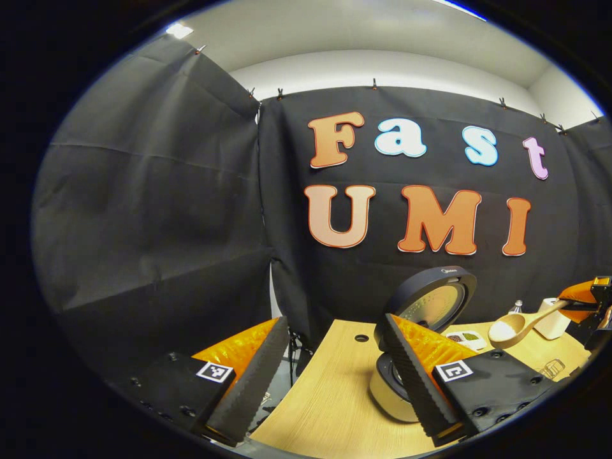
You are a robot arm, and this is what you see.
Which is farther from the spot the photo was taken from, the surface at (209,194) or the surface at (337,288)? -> surface at (337,288)
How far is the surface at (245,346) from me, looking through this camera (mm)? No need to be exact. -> 101
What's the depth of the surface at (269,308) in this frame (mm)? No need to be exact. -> 992
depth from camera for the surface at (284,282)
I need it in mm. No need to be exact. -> 1022
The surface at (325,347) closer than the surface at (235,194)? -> Yes
